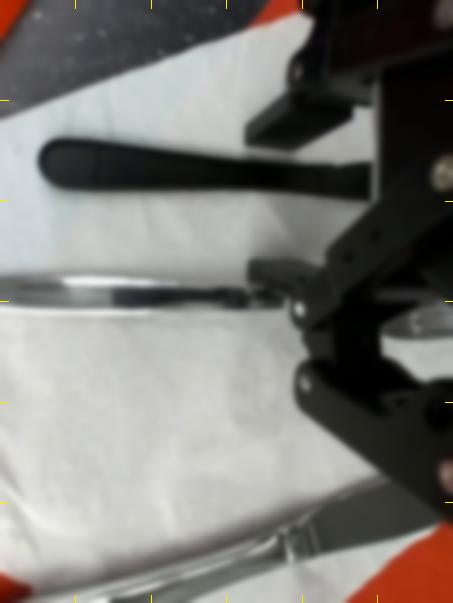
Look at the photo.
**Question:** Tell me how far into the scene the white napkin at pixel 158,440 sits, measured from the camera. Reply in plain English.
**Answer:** Close to 15.0 cm.

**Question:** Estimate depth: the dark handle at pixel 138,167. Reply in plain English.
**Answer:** 15.1 cm or so.

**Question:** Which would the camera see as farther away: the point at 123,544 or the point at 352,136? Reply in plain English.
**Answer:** I think the point at 352,136.

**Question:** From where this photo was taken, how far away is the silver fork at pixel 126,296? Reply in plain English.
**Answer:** 14.9 cm from the camera.

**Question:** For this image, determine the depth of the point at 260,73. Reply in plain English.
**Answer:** 17.0 cm from the camera.

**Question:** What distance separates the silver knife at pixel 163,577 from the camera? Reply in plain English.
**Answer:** Looks like 14.5 cm.

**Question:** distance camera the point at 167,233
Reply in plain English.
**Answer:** 15.5 cm, roughly.

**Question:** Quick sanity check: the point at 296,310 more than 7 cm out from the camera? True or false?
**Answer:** true

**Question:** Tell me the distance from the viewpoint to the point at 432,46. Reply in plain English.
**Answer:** Roughly 7.0 cm from the viewpoint.

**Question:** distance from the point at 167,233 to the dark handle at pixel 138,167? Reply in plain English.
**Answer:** About 2.4 cm, straight-line.

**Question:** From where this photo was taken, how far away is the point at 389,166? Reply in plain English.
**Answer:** It's 9.1 cm away.

